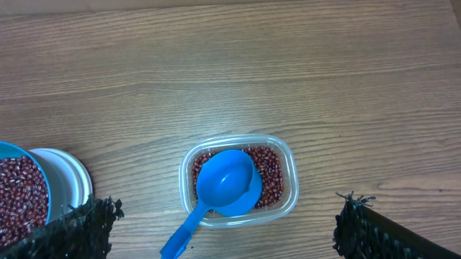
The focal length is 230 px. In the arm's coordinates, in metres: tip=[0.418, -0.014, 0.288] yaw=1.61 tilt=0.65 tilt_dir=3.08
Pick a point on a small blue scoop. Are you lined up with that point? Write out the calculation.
Small blue scoop: at (229, 183)
Spot straight below the gripper: (216, 191)
Gap right in the image ≈ 0.015 m
Gap up in the image ≈ 0.009 m
Image right, in the arm's axes = (cos(yaw), sin(yaw)) = (cos(1.61), sin(1.61)) = (-0.039, 0.999)
Image up, in the arm's axes = (-sin(yaw), cos(yaw)) = (-0.999, -0.039)
Move = gap right · image right + gap up · image up = 0.015 · (-0.039, 0.999) + 0.009 · (-0.999, -0.039) = (-0.010, 0.015) m
Target = tip + move = (0.418, -0.014) + (-0.010, 0.015) = (0.408, 0.001) m
Distance to move = √((-0.010)² + 0.015²) = 0.018 m
Lined up (within 0.02 m)? 0.018 < 0.02, so yes
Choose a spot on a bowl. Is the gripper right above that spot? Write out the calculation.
Bowl: at (218, 144)
Spot straight below the gripper: (216, 191)
Gap right in the image ≈ 0.002 m
Gap up in the image ≈ 0.062 m
Image right, in the arm's axes = (cos(yaw), sin(yaw)) = (cos(1.61), sin(1.61)) = (-0.039, 0.999)
Image up, in the arm's axes = (-sin(yaw), cos(yaw)) = (-0.999, -0.039)
Move = gap right · image right + gap up · image up = 0.002 · (-0.039, 0.999) + 0.062 · (-0.999, -0.039) = (-0.062, 0.000) m
Target = tip + move = (0.418, -0.014) + (-0.062, 0.000) = (0.356, -0.014) m
Distance to move = √((-0.062)² + 0.000²) = 0.062 m
Lined up (within 0.02 m)? 0.062 ≥ 0.02, so no
